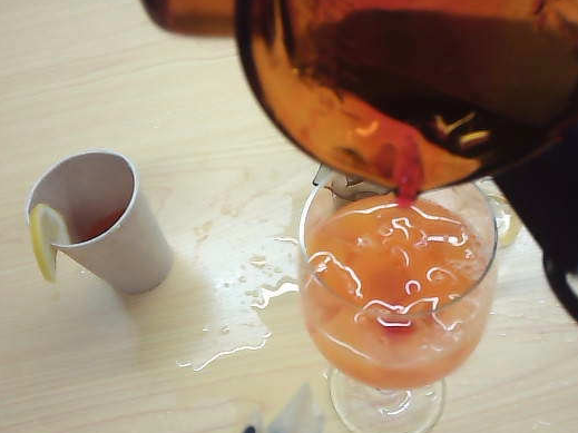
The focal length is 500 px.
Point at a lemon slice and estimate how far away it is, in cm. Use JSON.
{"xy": [47, 224], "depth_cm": 30.4}
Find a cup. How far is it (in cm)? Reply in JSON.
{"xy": [91, 187], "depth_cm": 36.6}
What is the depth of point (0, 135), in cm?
50.5
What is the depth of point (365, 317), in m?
0.178
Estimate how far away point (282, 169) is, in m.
0.442
